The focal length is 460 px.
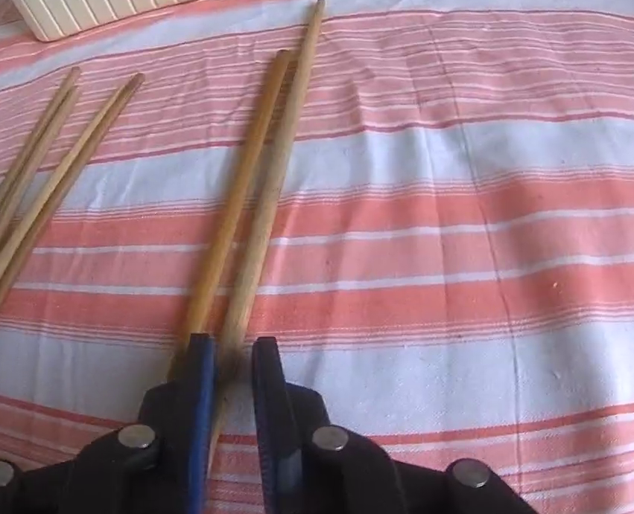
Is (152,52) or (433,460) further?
(152,52)

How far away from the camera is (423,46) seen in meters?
0.191

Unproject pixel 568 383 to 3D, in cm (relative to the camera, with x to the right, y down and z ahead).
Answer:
(7.3, 3.6, 11.3)

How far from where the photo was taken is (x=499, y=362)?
0.398 feet

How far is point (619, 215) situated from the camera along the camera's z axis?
0.443 ft

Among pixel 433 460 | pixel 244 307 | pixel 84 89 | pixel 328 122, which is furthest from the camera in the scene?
pixel 84 89

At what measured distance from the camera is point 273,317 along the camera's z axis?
138 millimetres

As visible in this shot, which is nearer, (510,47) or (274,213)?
(274,213)

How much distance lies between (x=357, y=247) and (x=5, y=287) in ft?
0.449

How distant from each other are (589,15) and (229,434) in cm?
25.8

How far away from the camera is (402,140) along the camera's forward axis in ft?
0.542

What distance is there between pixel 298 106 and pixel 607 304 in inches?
5.46

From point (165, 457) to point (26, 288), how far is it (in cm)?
11.9

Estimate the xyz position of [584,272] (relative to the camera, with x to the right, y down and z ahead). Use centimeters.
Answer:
(8.6, 0.6, 12.8)

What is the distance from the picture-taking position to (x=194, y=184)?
0.551 feet

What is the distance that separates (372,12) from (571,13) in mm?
112

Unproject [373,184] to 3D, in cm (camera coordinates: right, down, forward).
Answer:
(2.0, -2.5, 15.8)

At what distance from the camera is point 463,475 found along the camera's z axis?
2.89 inches

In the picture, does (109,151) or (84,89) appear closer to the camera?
(109,151)

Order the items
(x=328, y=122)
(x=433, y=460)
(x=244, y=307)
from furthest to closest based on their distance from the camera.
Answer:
(x=328, y=122)
(x=244, y=307)
(x=433, y=460)

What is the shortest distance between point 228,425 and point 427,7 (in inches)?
8.33

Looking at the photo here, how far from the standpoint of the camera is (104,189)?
17.5cm

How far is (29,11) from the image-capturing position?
23.6cm
